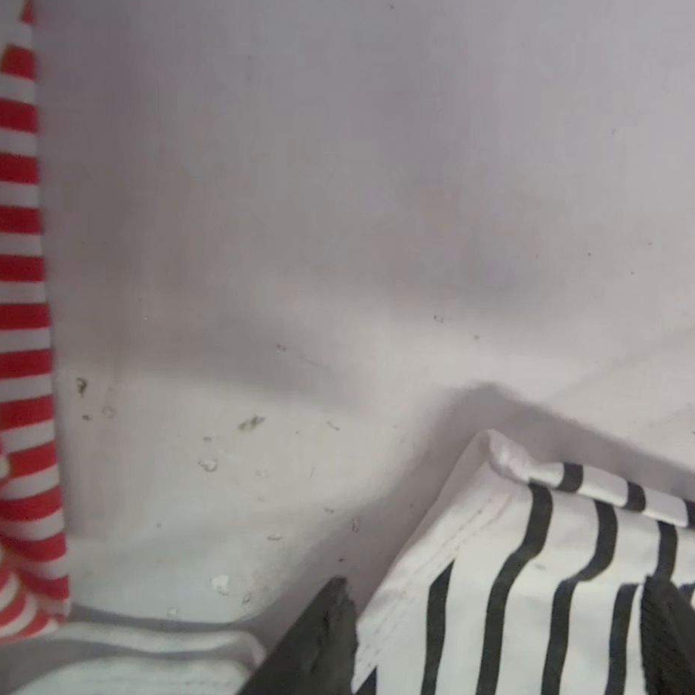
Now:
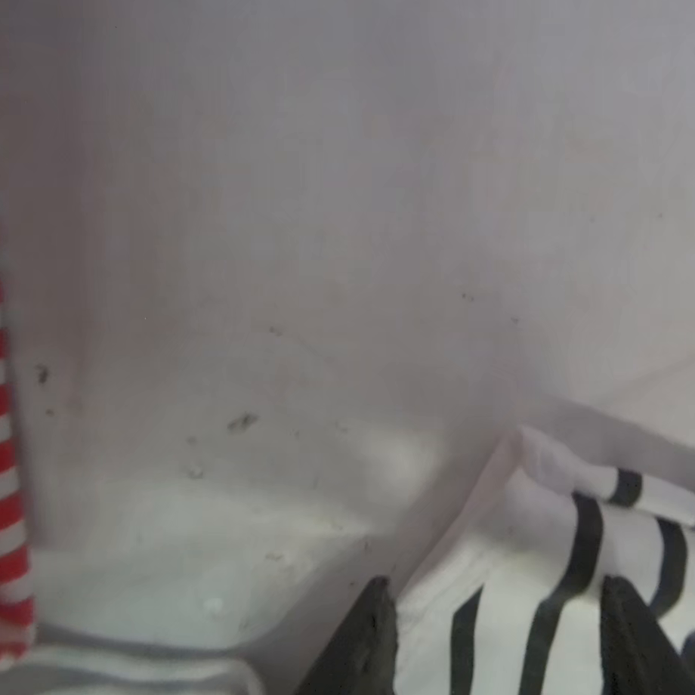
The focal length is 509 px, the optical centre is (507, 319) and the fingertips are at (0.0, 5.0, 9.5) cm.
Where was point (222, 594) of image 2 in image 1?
[229, 572]
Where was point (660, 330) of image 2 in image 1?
[592, 342]
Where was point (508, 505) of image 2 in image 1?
[476, 492]
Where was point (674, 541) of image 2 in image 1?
[607, 518]
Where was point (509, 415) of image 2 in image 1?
[474, 416]
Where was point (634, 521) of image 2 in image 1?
[576, 503]
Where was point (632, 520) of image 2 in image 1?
[575, 502]
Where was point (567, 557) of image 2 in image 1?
[523, 533]
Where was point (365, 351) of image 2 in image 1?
[354, 360]
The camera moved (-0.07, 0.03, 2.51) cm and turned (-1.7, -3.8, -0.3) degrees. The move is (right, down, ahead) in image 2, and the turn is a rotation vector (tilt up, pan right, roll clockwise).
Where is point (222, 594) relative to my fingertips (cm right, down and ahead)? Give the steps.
Same point in image 1: (229, 572)
Lens distortion: small
Without the rotation = (229, 572) rotated by (1.7, 3.8, 0.3) degrees = (274, 544)
Disparity in x = 274 − 222 = 52 px
Pixels from centre = 274 − 507 = -233 px
Depth = (focal length × move right − pixels from centre × move ahead) ÷ disparity = (509 × (-0.07) − (-233) × 2.51) ÷ 52 = (-35.63 − (-584.83)) ÷ 52 = 549.2 ÷ 52 = 10.6 cm
Right of the camera ≈ -5.9 cm
Down from the camera ≈ 5.4 cm
From the fingertips = (right, down, depth) − fingertips = (-5.9, 5.4, 10.6) − (0.0, 5.0, 9.5) = (-5.9, 0.4, 1.1) cm
Would the fingertips close on that exact spot? no
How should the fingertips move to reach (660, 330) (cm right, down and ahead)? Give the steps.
Same point in image 1: (592, 342)
Lens distortion: small
Without the rotation = (592, 342) rotated by (1.7, 3.8, 0.3) degrees = (627, 328)
Disparity in x = 627 − 660 = -33 px
Pixels from centre = 627 − 507 = 120 px
Depth = (focal length × move right − pixels from centre × move ahead) ÷ disparity = (509 × (-0.07) − 120 × 2.51) ÷ (-33) = (-35.63 − 301.2) ÷ (-33) = -336.83 ÷ (-33) = 10.2 cm
Right of the camera = (x − centre x) × depth ÷ focal length = (660 − 507) × 10.2 ÷ 509 = 3.1 cm
Down from the camera = (y − centre y) × depth ÷ focal length = (330 − 319) × 10.2 ÷ 509 = 0.2 cm
From the fingertips = (right, down, depth) − fingertips = (3.1, 0.2, 10.2) − (0.0, 5.0, 9.5) = (3.1, -4.8, 0.7) cm
Would the fingertips close on that exact spot? no
